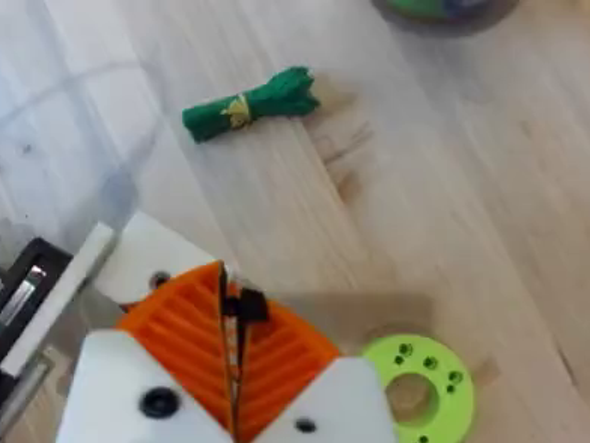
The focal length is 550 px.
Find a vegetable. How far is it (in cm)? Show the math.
Location: (250, 104)
Edge pixels: (181, 121), (312, 87)
Apparent size = √((312 − 181)² + (121 − 87)²) = 135 px
Real size ≈ 9.8 cm
Depth = focal length × real size / apparent size = 550 × 9.8 / 135 = 39.9 cm
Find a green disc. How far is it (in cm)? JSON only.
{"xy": [417, 395], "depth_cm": 39.7}
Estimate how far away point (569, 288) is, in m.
0.398
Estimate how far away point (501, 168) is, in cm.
40.8
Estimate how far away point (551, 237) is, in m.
0.402
